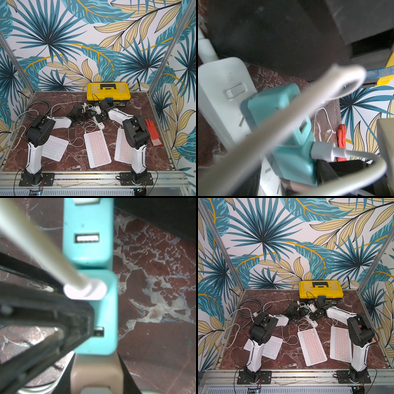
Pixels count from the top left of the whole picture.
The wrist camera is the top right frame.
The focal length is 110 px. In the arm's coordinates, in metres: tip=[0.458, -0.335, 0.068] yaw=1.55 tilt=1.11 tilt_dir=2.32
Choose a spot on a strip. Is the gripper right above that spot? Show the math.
Strip: pixel (222, 91)
Where the gripper would land: (287, 159)
Gap right in the picture: about -0.047 m
Gap up in the picture: about 0.051 m
Picture right, in the arm's axes = (cos(yaw), sin(yaw)) = (cos(1.55), sin(1.55)) = (0.021, 1.000)
Picture up, in the arm's axes = (-sin(yaw), cos(yaw)) = (-1.000, 0.021)
Move = gap right * picture right + gap up * picture up = -0.047 * (0.021, 1.000) + 0.051 * (-1.000, 0.021) = (-0.052, -0.046) m
New position = tip + move = (0.458, -0.335) + (-0.052, -0.046) = (0.406, -0.381) m
Distance to move = sqrt((-0.052)^2 + (-0.046)^2) = 0.069 m
Lined up (within 0.02 m)? 0.069 >= 0.02, so no
